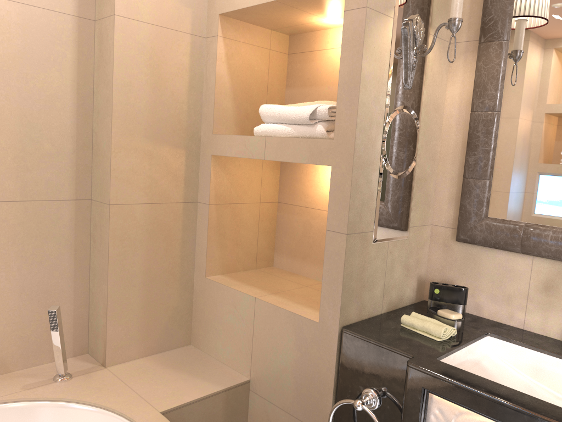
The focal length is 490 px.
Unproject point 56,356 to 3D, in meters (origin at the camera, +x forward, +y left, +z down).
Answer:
(1.63, 0.75, 0.49)

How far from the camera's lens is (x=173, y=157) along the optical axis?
186 cm

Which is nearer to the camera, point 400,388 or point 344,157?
point 400,388

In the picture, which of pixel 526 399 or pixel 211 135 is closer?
pixel 526 399

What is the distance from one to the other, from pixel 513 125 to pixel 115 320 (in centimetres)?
152

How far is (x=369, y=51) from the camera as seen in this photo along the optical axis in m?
1.38

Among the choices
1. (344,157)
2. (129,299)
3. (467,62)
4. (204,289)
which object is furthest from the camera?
(204,289)

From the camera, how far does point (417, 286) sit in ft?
5.79

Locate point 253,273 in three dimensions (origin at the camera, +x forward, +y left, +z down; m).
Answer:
(2.05, 0.11, 0.26)

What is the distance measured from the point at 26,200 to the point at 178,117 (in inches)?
23.9

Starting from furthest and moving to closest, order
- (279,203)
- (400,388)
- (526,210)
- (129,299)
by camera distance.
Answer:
(279,203) > (129,299) > (526,210) > (400,388)

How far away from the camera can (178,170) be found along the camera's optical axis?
1880mm

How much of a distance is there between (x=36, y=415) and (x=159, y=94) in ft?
3.76

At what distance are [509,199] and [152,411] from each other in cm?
131

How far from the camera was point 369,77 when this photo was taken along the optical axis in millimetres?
1399

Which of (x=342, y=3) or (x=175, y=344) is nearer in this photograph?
(x=342, y=3)

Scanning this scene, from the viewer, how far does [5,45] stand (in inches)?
60.9

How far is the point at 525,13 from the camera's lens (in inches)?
59.1

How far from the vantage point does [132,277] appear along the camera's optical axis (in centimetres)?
180

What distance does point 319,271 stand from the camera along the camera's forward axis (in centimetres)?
201

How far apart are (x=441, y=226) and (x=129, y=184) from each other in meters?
1.13

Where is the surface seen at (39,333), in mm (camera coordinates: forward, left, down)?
(1744, 866, 439)

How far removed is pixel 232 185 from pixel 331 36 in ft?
2.32
